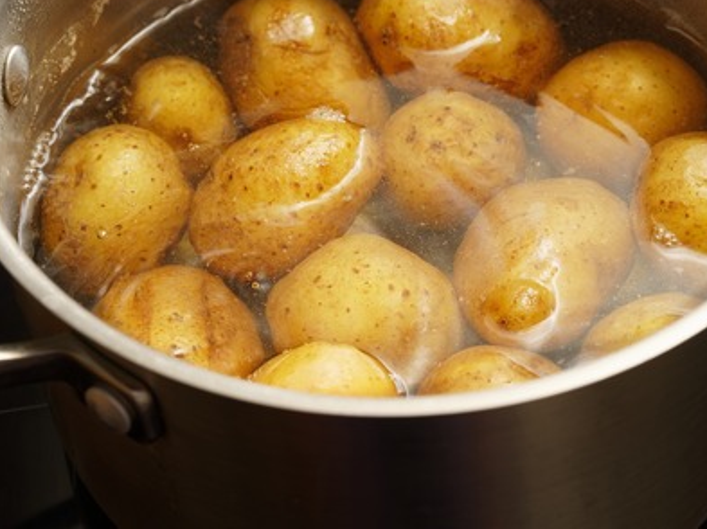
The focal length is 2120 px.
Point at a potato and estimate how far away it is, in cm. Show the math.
Location: (457, 31)
Opposite edges: (357, 11), (562, 51)
Apparent size = √((562 - 357)² + (51 - 11)²) = 209 px
Actual size ≈ 6.0 cm
Depth = focal length · actual size / apparent size = 2120 · 6.0 / 209 = 60.9 cm
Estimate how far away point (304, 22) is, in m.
0.607
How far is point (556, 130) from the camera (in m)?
0.592
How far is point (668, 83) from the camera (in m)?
0.591
